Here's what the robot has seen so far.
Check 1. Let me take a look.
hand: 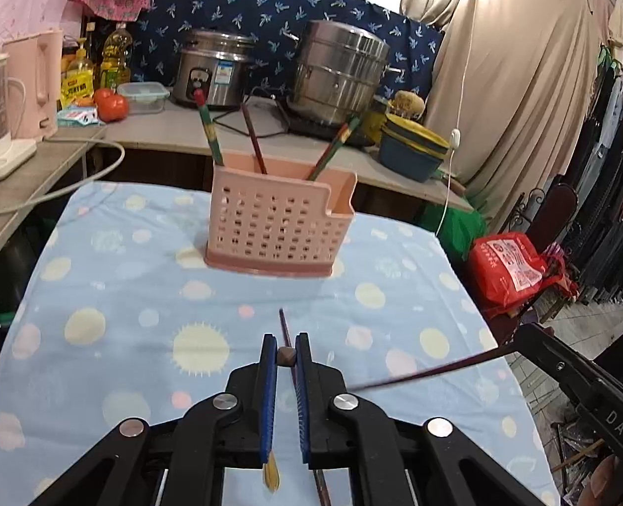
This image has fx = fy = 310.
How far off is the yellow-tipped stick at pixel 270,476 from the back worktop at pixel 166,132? around 73.2 cm
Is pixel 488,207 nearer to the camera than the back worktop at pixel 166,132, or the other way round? the back worktop at pixel 166,132
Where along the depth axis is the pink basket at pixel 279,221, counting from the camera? around 37.0 cm
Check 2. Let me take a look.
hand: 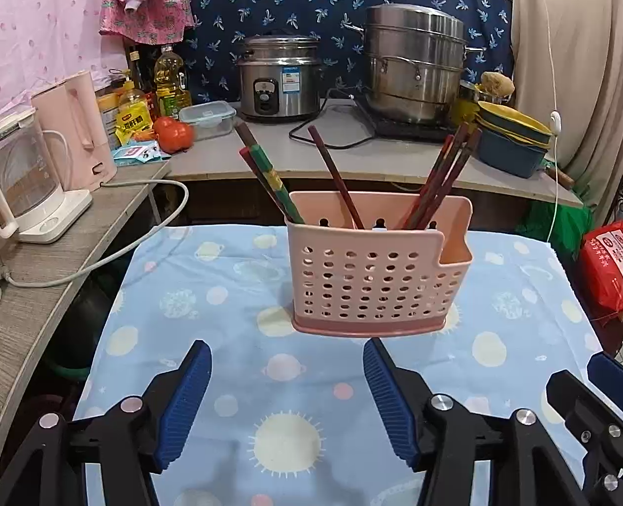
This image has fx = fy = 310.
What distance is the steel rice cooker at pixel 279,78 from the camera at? around 72.0 cm
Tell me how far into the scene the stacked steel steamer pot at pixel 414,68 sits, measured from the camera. around 61.1 cm
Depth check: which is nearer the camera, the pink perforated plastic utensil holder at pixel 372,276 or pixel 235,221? the pink perforated plastic utensil holder at pixel 372,276
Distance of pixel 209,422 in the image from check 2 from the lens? around 25.2 cm
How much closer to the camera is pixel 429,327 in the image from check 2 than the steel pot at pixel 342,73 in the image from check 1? 41.6 cm
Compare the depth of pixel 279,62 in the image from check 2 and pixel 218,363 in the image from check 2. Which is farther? pixel 279,62 in the image from check 2
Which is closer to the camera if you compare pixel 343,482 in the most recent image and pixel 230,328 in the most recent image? pixel 343,482 in the most recent image
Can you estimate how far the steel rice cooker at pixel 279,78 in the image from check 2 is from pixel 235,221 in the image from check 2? around 41.0 cm
